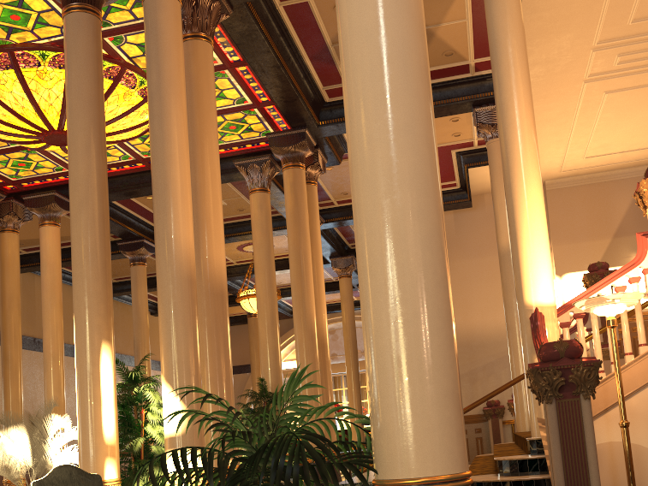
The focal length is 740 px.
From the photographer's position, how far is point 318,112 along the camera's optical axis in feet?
38.8

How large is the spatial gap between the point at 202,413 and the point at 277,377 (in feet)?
30.1

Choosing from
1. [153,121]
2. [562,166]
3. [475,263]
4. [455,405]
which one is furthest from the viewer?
[475,263]

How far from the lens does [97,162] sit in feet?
23.6

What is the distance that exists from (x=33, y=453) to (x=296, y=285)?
5.35 meters

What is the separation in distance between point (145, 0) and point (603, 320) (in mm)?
7380

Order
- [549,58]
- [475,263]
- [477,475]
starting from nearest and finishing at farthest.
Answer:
1. [477,475]
2. [549,58]
3. [475,263]

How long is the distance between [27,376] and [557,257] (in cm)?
1294

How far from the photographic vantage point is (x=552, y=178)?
16.5 meters

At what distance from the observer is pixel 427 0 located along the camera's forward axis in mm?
9399

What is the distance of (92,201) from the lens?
7.05 m

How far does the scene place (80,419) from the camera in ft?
21.5

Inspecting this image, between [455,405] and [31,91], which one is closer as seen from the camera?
[455,405]

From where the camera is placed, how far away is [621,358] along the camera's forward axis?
10.4m

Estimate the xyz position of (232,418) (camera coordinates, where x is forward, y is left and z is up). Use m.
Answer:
(2.93, 0.36, -0.70)

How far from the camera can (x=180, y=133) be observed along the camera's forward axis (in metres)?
7.06

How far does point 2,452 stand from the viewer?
39.5 ft

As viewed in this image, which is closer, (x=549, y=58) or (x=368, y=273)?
(x=368, y=273)

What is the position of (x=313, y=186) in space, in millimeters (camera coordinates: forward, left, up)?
(12699, 169, 927)

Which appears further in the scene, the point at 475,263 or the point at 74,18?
the point at 475,263

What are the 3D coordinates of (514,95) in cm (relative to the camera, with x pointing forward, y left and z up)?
(720, -179, 137)

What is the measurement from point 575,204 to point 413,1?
1439cm

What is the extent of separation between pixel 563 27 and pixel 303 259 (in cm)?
484
